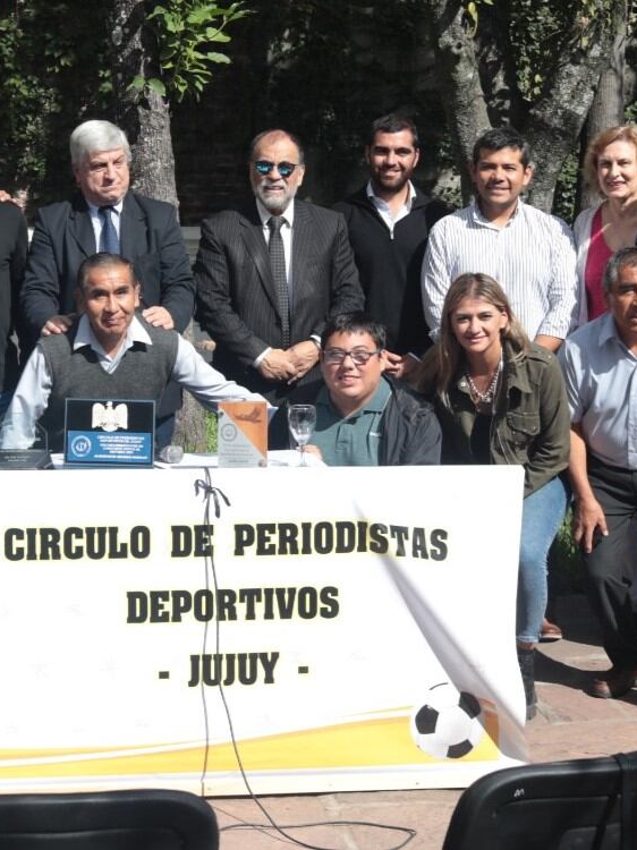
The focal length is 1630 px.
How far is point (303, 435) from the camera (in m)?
5.492
